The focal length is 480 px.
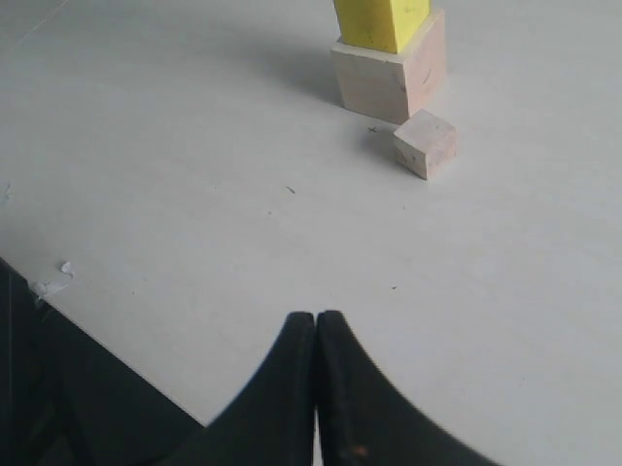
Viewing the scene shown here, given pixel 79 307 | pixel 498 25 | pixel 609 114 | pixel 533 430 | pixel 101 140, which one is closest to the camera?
pixel 533 430

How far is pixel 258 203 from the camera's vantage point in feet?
1.590

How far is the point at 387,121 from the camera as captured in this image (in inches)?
19.64

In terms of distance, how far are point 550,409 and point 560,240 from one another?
130 mm

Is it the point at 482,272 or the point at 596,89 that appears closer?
the point at 482,272

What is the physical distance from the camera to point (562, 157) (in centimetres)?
42.0

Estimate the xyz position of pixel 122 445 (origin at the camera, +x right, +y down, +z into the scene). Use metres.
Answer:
(-0.159, 0.197, 0.412)

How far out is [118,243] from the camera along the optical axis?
50.5 centimetres

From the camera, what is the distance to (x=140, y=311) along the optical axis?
44.9 cm

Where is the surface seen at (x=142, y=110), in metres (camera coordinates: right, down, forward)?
(-0.217, -0.136, 0.625)

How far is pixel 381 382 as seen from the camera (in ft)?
0.274

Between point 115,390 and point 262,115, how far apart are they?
32.4 centimetres

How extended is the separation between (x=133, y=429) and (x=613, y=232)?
42.0cm

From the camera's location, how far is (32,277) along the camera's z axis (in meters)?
0.511

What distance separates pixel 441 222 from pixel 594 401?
0.554 feet

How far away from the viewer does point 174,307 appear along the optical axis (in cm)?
44.1

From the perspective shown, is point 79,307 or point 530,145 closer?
point 530,145

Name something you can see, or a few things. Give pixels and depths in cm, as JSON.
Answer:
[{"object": "small cube", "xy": [425, 142], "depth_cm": 41.9}, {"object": "large cube", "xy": [390, 82], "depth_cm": 45.0}]
